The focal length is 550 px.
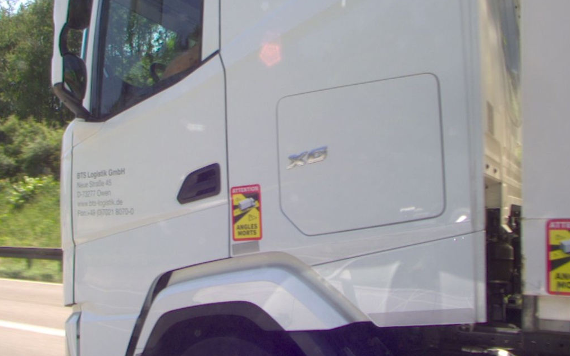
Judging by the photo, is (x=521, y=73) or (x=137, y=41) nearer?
(x=521, y=73)

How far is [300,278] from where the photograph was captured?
8.19ft

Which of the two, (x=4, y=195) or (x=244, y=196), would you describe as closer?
(x=244, y=196)

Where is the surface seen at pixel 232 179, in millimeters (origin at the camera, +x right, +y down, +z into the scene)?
(-252, 7, 2627)

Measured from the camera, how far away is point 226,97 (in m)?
2.69

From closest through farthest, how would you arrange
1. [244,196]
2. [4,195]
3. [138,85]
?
1. [244,196]
2. [138,85]
3. [4,195]

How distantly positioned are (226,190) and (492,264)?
123cm

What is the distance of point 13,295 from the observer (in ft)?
33.7

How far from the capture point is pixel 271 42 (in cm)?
262

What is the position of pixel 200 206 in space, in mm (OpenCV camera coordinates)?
(-424, 140, 2732)

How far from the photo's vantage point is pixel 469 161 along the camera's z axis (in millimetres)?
2133

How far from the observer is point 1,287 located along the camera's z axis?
1146 cm

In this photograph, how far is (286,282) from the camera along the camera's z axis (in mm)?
2527

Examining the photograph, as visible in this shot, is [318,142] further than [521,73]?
Yes

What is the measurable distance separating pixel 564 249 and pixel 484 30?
2.68ft

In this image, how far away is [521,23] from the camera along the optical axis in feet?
6.90

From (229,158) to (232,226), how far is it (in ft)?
1.02

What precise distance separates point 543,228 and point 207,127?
1542 mm

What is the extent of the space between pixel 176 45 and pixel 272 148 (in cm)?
71

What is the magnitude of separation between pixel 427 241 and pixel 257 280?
83cm

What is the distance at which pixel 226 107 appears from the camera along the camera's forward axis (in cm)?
268

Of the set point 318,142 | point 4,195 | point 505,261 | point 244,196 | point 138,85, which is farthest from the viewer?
point 4,195

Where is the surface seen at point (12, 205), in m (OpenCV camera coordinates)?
(-10.91, 1.03, 21.32)
